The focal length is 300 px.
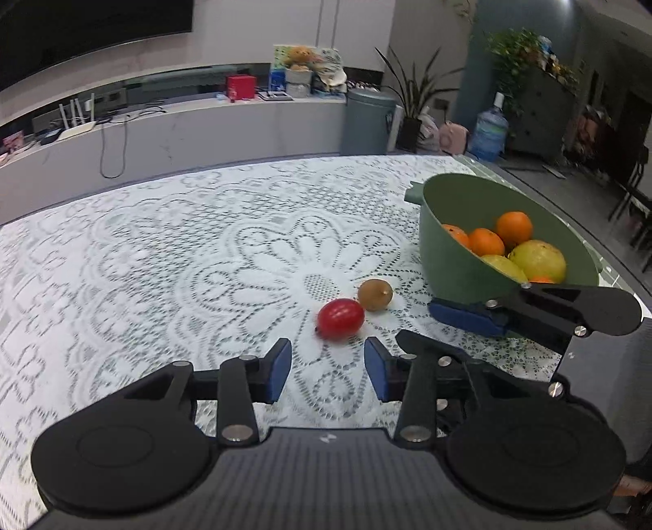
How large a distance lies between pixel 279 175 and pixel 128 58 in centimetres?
141.4

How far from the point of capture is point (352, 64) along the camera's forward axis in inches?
61.07

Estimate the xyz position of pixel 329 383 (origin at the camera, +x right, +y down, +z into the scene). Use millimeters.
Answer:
(1, 77, 199)

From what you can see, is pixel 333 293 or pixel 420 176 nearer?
pixel 333 293

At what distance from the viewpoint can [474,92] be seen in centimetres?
201.1

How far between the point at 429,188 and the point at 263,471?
28.1cm

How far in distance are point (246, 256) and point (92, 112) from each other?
1527mm

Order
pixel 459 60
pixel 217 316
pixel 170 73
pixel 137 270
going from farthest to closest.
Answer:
pixel 459 60 → pixel 170 73 → pixel 137 270 → pixel 217 316

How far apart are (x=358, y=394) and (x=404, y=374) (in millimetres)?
103

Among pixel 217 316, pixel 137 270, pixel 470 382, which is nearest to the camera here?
pixel 470 382

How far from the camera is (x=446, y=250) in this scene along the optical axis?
0.212 meters

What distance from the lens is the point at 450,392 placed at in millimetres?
88

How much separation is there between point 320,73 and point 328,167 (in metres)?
1.373

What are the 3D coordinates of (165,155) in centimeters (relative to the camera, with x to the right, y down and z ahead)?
(-76.6, -55.4, 121.6)

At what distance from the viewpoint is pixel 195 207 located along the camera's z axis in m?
0.344

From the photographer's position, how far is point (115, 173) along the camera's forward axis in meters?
1.133

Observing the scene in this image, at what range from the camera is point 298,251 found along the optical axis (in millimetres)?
300

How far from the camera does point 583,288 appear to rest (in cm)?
13.4

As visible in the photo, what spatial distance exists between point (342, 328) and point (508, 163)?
273.6 cm

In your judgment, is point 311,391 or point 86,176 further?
point 86,176

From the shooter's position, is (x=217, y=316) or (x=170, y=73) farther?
(x=170, y=73)

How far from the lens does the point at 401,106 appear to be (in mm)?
1752

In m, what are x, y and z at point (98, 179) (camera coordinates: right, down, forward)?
(-1.094, -0.444, 1.098)
